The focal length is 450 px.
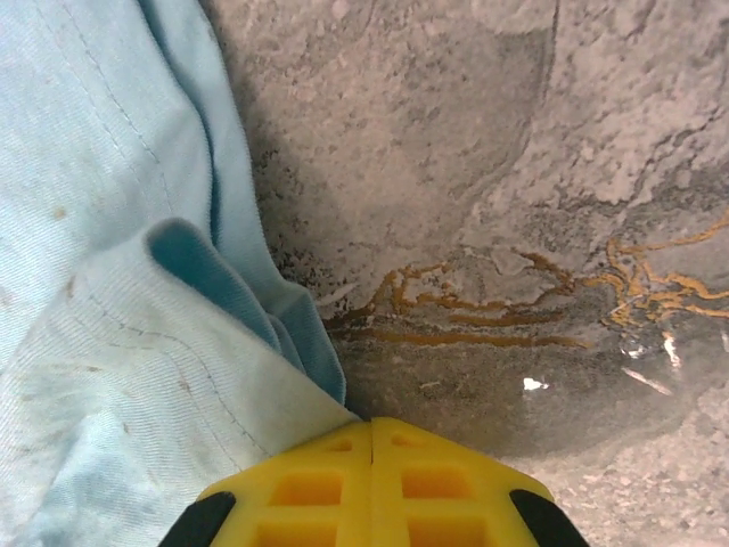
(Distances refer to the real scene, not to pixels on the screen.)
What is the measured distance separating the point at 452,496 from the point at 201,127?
2.99 inches

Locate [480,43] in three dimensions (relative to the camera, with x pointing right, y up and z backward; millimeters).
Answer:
(17, 34, -66)

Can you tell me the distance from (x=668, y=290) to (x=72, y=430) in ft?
0.413

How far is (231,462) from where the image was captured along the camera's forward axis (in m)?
0.085

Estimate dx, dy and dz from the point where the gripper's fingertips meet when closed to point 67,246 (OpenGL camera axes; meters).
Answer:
(-0.064, 0.041, 0.000)

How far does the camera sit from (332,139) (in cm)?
7.6

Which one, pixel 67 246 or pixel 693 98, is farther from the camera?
pixel 67 246

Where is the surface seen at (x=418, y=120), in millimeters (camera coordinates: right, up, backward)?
(8, 25, -72)

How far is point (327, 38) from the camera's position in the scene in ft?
0.231

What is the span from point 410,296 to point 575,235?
0.098 feet

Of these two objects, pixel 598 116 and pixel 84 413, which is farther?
pixel 84 413

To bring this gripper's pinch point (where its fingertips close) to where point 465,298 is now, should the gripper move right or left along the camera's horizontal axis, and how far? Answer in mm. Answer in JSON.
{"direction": "right", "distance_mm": 17}

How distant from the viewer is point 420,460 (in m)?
0.072

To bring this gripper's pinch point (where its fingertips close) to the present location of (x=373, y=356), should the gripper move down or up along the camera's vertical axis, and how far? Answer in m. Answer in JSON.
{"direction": "up", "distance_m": 0.019}

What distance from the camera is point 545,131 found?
0.068m

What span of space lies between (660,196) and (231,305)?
71 mm

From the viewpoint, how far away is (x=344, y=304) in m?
0.087

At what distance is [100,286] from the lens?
72 millimetres

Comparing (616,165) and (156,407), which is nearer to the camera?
(616,165)

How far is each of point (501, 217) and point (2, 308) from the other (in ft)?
0.373

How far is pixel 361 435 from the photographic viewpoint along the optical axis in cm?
8.3

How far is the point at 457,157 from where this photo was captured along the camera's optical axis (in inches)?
2.84

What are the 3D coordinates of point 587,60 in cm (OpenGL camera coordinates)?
(3.2, 3.1, -6.3)

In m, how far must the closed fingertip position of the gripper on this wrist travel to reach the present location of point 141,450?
0.051

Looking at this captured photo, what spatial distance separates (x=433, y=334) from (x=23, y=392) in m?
0.086
